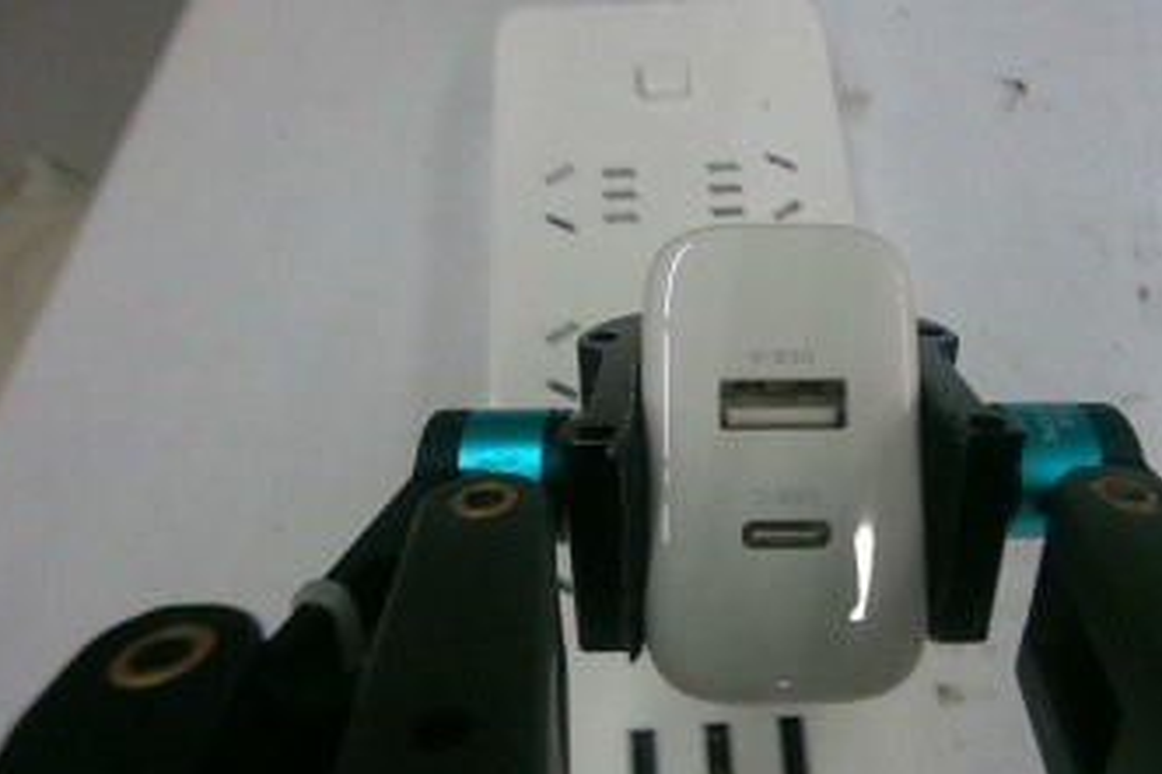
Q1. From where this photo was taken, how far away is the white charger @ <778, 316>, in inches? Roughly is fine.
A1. 4 inches

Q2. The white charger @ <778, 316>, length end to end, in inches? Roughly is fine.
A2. 2 inches

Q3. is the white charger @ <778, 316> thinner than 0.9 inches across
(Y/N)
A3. N

